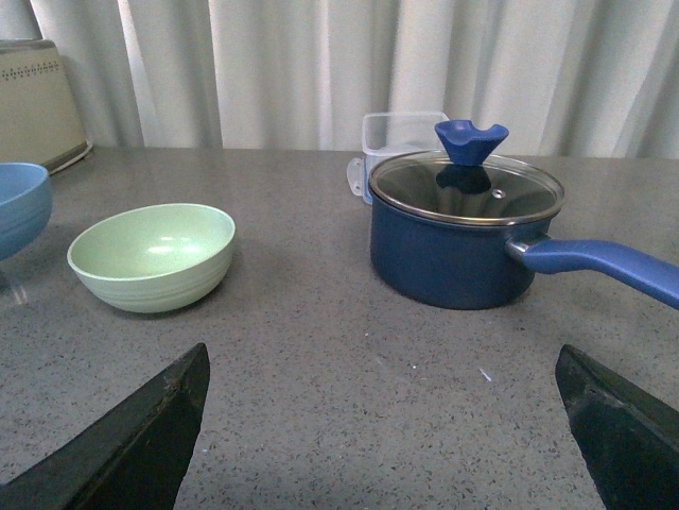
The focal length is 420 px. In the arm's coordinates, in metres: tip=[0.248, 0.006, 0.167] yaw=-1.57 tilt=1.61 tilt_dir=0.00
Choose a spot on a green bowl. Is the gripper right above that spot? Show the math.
Green bowl: pixel (152, 259)
Going straight down, the gripper lands: below the picture
Offset right in the picture ≈ -0.198 m
Offset up in the picture ≈ 0.292 m
Picture right, in the arm's axes = (cos(yaw), sin(yaw)) = (cos(-1.57), sin(-1.57)) = (0.001, -1.000)
Picture up, in the arm's axes = (-sin(yaw), cos(yaw)) = (1.000, 0.001)
Move = offset right * picture right + offset up * picture up = -0.198 * (0.001, -1.000) + 0.292 * (1.000, 0.001) = (0.292, 0.198) m
Goal = tip + move = (0.248, 0.006) + (0.292, 0.198) = (0.540, 0.204) m
Distance to move = sqrt(0.292^2 + 0.198^2) = 0.353 m
Lined up (within 0.02 m)? 0.353 >= 0.02, so no
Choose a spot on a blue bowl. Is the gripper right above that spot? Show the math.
Blue bowl: pixel (15, 215)
Going straight down, the gripper lands: below the picture
Offset right in the picture ≈ -0.291 m
Offset up in the picture ≈ 0.259 m
Picture right, in the arm's axes = (cos(yaw), sin(yaw)) = (cos(-1.57), sin(-1.57)) = (0.001, -1.000)
Picture up, in the arm's axes = (-sin(yaw), cos(yaw)) = (1.000, 0.001)
Move = offset right * picture right + offset up * picture up = -0.291 * (0.001, -1.000) + 0.259 * (1.000, 0.001) = (0.259, 0.291) m
Goal = tip + move = (0.248, 0.006) + (0.259, 0.291) = (0.507, 0.297) m
Distance to move = sqrt(0.259^2 + 0.291^2) = 0.390 m
Lined up (within 0.02 m)? 0.390 >= 0.02, so no
